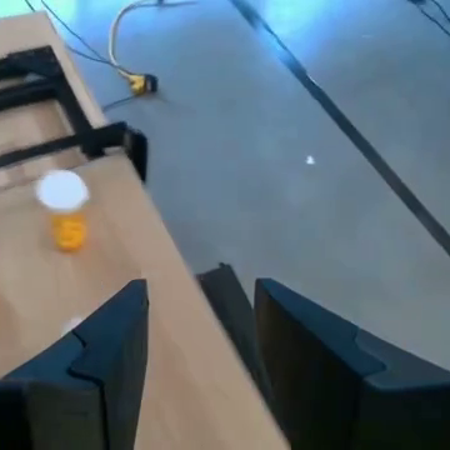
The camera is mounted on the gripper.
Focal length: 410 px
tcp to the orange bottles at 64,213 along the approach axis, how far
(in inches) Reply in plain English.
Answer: It's 4.7 inches.
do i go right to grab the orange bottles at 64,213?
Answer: Nope
